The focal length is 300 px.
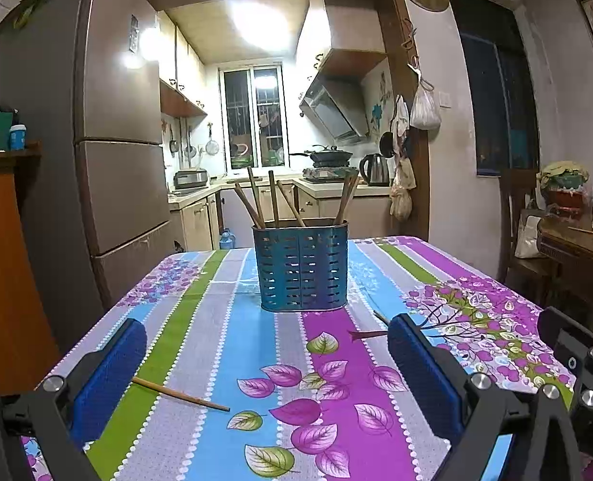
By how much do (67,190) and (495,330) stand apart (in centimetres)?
106.7

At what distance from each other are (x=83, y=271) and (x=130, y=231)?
227 mm

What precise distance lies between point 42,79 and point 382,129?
2.002 meters

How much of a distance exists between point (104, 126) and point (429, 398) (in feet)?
3.276

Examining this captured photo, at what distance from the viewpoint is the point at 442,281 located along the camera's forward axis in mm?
544

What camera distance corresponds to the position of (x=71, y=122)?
0.626 meters

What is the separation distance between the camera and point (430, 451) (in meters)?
0.191

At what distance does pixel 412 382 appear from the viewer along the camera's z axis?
90mm

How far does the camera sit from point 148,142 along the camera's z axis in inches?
41.04

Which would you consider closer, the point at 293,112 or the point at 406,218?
the point at 406,218

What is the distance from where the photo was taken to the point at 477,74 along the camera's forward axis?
54.36 inches

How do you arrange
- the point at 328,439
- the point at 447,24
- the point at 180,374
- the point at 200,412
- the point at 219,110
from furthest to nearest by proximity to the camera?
the point at 219,110 → the point at 447,24 → the point at 180,374 → the point at 200,412 → the point at 328,439

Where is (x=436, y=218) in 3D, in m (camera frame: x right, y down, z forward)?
(0.772, -0.120, 1.494)

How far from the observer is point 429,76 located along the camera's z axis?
1.306 metres

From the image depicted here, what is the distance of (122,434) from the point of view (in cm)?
20.9

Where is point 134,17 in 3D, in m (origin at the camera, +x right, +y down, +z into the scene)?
(-0.615, -0.900, 0.787)

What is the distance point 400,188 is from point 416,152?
0.224m

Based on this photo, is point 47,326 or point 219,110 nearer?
point 47,326

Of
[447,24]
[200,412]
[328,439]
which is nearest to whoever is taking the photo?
[328,439]

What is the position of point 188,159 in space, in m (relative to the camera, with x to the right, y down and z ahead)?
(-1.292, -0.988, 3.306)

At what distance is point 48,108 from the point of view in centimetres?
60.8

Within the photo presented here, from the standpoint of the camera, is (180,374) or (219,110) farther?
(219,110)

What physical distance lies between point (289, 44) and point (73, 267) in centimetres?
310.9
